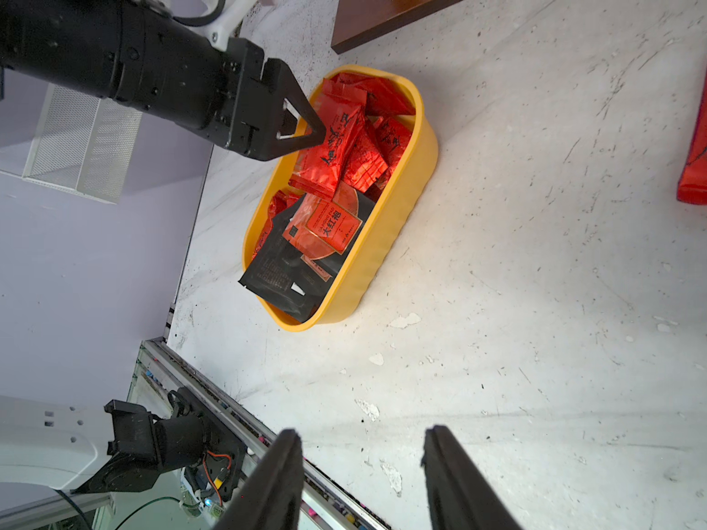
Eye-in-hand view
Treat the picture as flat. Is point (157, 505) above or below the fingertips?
below
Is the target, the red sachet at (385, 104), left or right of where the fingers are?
right
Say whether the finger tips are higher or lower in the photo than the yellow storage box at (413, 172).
lower
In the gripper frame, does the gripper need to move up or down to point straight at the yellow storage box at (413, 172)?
up
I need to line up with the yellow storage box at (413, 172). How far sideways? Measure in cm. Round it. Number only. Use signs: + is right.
4
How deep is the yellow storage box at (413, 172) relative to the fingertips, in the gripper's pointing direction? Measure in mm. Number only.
213
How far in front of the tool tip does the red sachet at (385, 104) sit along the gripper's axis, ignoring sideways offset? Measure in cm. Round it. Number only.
28
